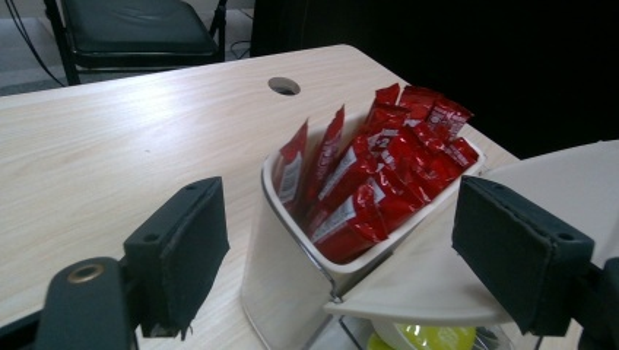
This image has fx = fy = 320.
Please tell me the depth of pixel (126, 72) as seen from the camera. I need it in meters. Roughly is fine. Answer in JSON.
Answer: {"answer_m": 0.91}
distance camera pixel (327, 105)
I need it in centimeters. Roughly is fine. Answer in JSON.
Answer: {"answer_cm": 47}
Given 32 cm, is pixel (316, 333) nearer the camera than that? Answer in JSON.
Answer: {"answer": true}
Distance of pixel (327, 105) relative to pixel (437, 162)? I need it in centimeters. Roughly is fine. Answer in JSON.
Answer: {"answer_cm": 27}
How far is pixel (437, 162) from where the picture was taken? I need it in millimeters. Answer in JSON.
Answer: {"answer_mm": 221}
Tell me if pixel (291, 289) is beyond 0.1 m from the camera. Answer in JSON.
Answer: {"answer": true}
